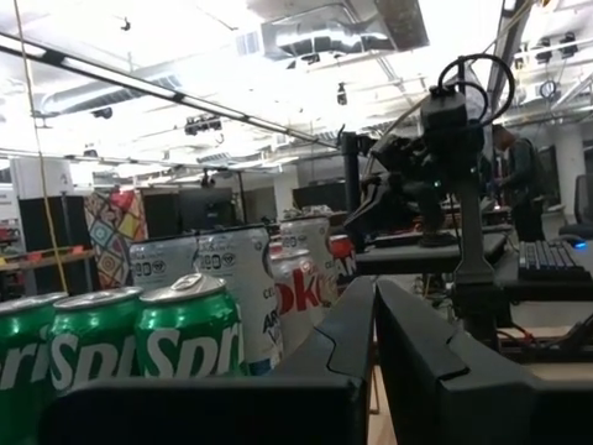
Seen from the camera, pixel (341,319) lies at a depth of 77mm.
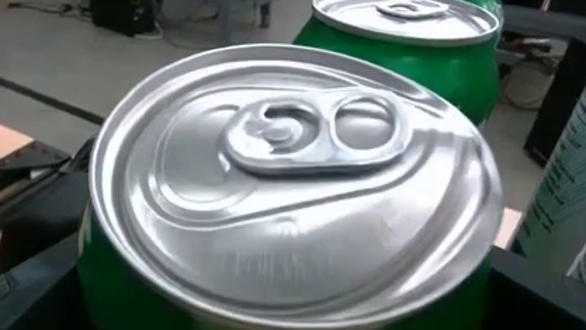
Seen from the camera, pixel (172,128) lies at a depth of 77mm.
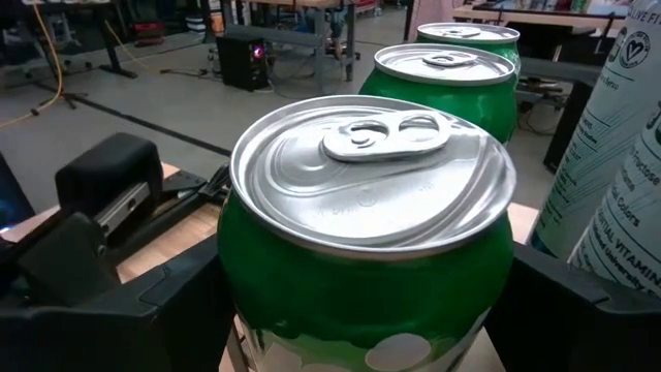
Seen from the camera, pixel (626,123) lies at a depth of 106mm.
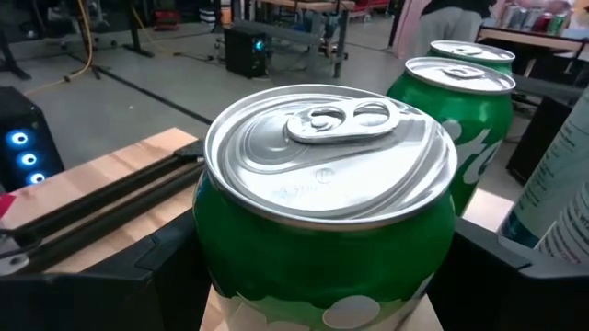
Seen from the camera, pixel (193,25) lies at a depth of 4813mm.
